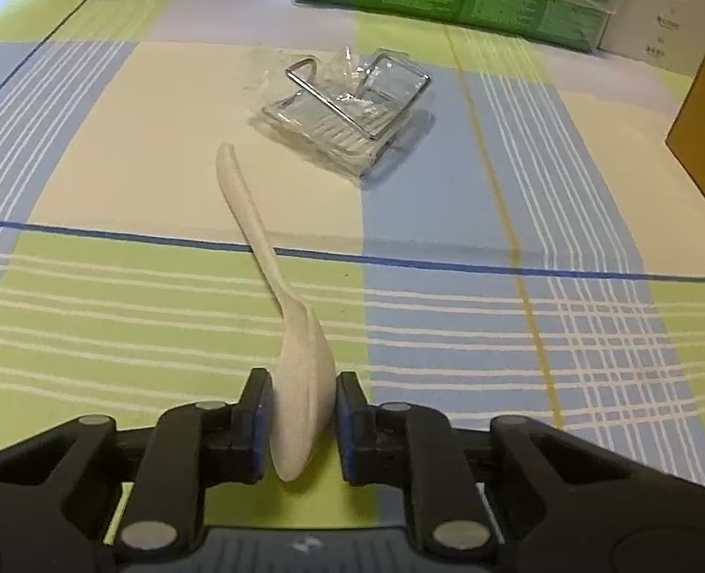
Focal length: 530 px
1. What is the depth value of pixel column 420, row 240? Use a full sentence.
Pixel column 420, row 240 has a depth from the camera of 227 millimeters.
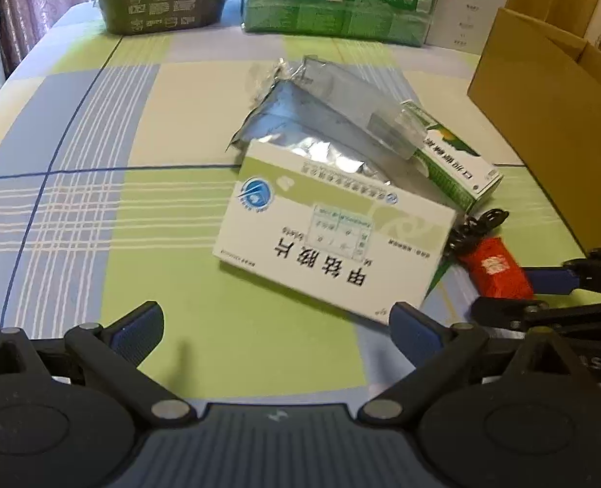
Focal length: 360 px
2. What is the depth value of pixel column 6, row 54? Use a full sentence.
Pixel column 6, row 54 has a depth from the camera of 950 millimeters.
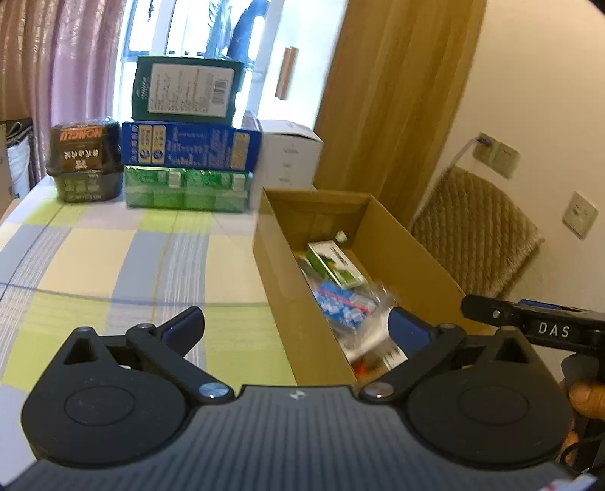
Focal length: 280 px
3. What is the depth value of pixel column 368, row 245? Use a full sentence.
Pixel column 368, row 245 has a depth from the camera of 527 millimeters.
